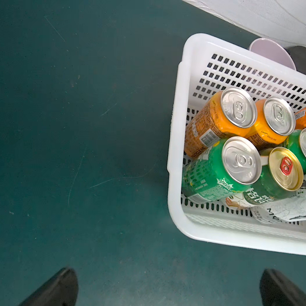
In the photo, the basket at pixel (270,239) is found to the right of the gripper.
Counting only the direction the gripper points, the basket at pixel (270,239) is ahead of the jaw tips by 10 cm.
